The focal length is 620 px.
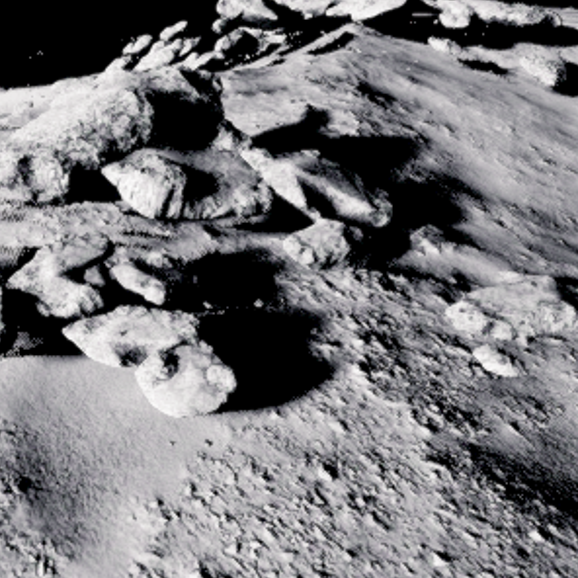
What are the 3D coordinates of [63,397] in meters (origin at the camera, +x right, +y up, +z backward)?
(-1.23, -0.59, -3.21)

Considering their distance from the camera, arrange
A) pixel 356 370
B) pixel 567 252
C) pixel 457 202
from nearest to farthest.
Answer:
pixel 356 370, pixel 567 252, pixel 457 202

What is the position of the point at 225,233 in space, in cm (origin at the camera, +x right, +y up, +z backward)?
(-54, 42, -521)

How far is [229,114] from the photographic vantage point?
8.36 metres

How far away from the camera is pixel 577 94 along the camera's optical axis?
1193 cm

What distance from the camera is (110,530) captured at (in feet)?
8.21

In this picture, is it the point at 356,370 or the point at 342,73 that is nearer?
the point at 356,370

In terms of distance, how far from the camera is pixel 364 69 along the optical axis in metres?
9.41

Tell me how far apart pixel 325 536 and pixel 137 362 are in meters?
1.32

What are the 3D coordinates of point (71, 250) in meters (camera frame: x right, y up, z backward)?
(-1.34, 0.22, -3.77)

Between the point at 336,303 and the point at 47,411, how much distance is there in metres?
2.13

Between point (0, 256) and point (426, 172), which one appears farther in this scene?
point (426, 172)

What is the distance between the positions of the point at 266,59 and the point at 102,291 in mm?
11091

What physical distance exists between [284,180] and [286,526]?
2951mm

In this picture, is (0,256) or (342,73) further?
(342,73)

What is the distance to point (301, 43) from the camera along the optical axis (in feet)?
44.3

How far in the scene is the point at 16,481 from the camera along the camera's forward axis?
2672mm

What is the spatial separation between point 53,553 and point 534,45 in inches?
548

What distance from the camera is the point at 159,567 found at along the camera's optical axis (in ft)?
7.80

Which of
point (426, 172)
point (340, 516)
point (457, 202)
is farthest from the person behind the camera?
point (426, 172)

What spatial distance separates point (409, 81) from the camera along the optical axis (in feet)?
30.6

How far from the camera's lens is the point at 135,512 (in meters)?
2.61

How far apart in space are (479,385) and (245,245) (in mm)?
2136
